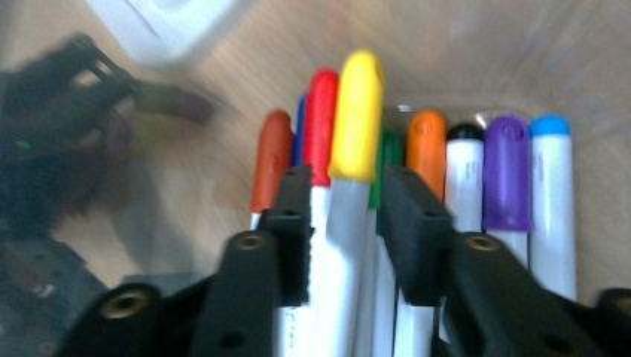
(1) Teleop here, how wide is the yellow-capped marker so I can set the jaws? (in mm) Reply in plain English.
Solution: About 17mm across.
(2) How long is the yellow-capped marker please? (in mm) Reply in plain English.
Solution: Looks like 49mm.
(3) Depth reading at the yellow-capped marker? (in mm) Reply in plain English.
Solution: Estimated at 114mm.
